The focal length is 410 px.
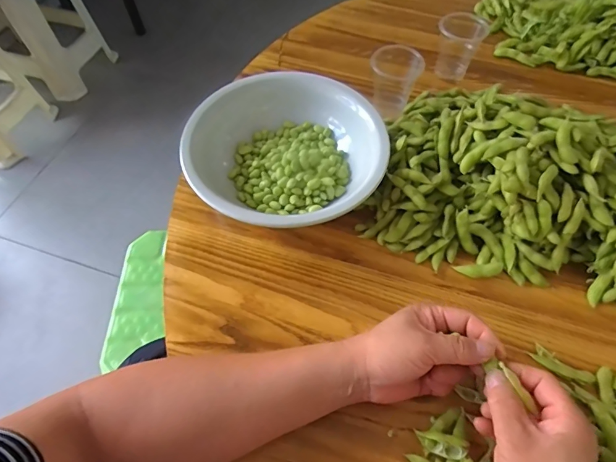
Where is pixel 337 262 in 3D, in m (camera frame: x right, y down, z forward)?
(0.032, 0.035, 0.449)

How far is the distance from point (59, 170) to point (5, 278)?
431mm

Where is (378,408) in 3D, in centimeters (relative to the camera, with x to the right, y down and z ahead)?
(6.4, 16.1, 37.1)

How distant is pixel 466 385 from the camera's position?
1.226 feet

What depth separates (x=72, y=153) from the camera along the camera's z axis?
4.938 feet

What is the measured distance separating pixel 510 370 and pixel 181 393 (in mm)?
250

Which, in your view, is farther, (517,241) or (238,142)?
(238,142)

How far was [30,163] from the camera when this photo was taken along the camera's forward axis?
4.672 feet

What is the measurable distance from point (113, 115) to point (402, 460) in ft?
5.444

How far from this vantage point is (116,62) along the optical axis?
166.6 centimetres

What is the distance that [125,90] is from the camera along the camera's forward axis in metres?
1.664

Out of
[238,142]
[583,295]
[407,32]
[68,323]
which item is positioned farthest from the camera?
[68,323]

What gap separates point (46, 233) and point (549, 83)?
1.367 metres

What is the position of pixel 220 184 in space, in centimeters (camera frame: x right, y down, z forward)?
(-9.9, -5.2, 47.5)

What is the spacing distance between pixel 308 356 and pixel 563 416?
187mm

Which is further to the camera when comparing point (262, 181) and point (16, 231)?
point (16, 231)

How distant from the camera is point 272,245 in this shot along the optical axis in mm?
463

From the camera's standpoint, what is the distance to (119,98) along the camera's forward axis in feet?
5.417

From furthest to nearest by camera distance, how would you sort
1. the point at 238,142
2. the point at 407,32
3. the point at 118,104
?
the point at 118,104 > the point at 407,32 > the point at 238,142

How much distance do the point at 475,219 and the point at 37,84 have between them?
1.587m

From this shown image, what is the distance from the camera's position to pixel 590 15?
0.596 m

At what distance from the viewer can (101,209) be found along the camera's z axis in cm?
137.7
